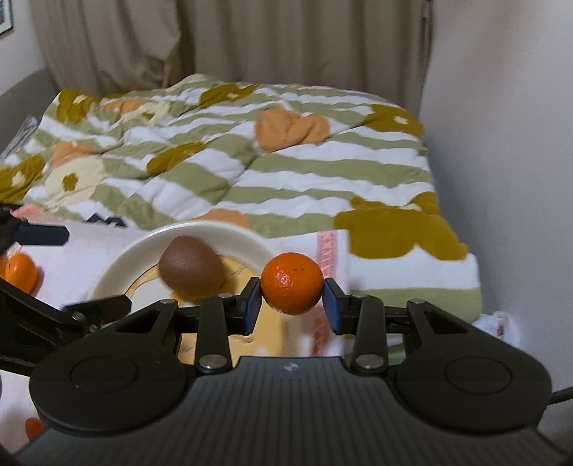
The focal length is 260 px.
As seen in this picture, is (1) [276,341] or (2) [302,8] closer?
(1) [276,341]

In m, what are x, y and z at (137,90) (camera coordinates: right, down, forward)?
(-0.806, -0.686, 1.126)

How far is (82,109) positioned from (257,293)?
119.7 centimetres

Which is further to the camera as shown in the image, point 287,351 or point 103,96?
point 103,96

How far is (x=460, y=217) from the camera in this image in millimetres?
711

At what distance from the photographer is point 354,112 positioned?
2.666ft

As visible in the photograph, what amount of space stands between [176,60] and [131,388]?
53.83 inches

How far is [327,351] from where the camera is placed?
0.618 feet

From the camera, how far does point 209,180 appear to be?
1.931 feet

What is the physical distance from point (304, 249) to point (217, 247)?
90 mm

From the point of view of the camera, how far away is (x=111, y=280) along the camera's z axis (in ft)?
0.687

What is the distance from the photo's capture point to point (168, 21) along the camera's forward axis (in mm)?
850

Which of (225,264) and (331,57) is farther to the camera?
(331,57)

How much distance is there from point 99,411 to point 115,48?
1534 millimetres

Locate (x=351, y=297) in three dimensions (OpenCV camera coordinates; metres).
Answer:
(0.026, 0.032, 0.107)

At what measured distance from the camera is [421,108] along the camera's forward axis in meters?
1.003

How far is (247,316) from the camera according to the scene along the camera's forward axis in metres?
0.102

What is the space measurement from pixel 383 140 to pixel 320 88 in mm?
483

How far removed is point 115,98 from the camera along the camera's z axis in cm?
102.2

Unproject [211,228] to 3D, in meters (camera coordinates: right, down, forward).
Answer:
(-0.074, 0.007, 0.244)

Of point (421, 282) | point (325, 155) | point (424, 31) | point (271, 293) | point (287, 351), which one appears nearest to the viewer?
point (271, 293)

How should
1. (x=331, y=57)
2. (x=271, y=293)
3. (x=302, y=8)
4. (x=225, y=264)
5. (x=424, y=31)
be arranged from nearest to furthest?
(x=271, y=293) → (x=225, y=264) → (x=424, y=31) → (x=302, y=8) → (x=331, y=57)

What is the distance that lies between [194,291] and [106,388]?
17.1 cm
